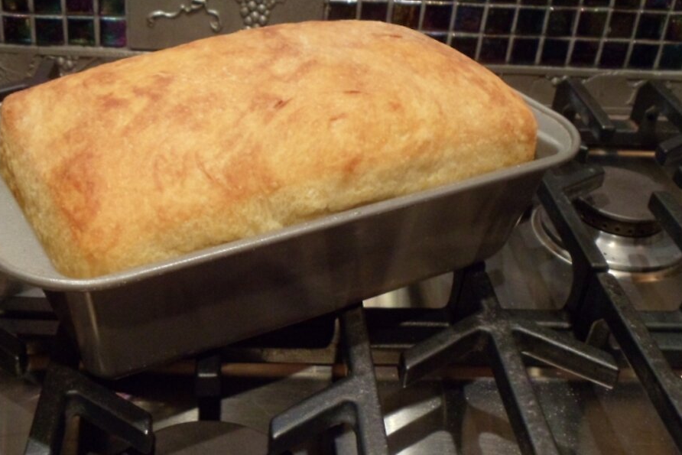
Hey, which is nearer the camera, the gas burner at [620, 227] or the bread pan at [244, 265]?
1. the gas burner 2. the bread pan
2
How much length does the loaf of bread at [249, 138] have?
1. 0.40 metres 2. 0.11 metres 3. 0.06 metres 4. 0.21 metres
4
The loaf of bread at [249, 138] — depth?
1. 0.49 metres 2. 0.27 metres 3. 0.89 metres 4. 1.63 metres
1
